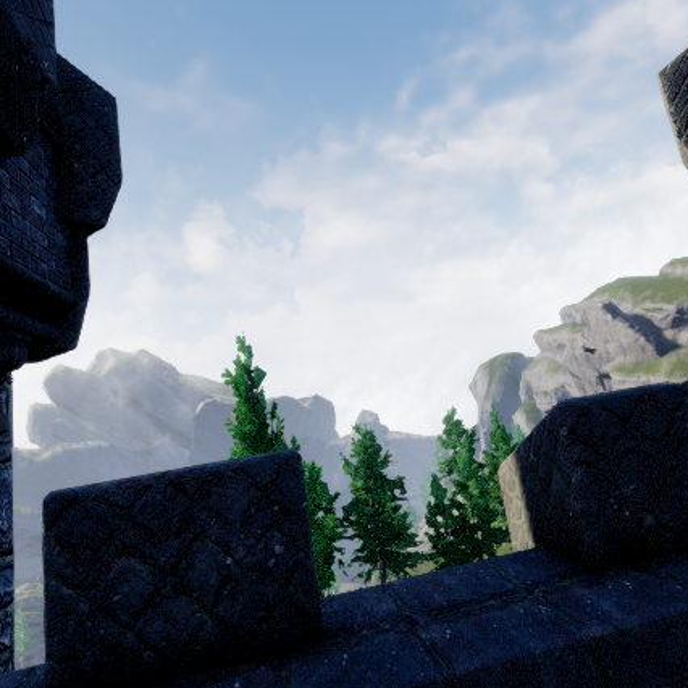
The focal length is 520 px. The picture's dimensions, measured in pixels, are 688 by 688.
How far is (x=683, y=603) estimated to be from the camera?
263cm

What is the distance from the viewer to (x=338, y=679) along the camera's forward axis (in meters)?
2.55

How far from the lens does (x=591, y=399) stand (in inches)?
132

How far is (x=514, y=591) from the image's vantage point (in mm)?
3145

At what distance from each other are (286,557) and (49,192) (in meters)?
4.50

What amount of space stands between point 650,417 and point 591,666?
1.56 meters

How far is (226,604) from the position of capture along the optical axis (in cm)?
293

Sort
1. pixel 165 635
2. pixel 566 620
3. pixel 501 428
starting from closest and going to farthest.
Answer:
pixel 566 620, pixel 165 635, pixel 501 428

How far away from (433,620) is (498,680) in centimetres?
56

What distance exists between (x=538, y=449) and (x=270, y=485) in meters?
1.87

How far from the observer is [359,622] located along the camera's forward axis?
3.12 metres

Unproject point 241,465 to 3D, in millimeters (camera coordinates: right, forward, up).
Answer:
(-564, 3017, -655)

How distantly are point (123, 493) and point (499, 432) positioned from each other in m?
42.1

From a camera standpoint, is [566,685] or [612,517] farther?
[612,517]

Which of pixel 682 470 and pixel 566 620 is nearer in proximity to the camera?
pixel 566 620

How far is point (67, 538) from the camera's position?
113 inches

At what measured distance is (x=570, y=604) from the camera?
2839 mm

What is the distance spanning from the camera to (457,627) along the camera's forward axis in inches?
111

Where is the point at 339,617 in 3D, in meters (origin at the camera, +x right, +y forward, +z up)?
(-0.01, 3.23, -1.56)

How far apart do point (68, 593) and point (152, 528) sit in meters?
0.47

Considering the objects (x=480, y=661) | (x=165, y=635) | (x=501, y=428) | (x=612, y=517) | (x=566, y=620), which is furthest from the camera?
(x=501, y=428)

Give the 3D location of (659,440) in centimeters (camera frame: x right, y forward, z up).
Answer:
(203, 335, -59)
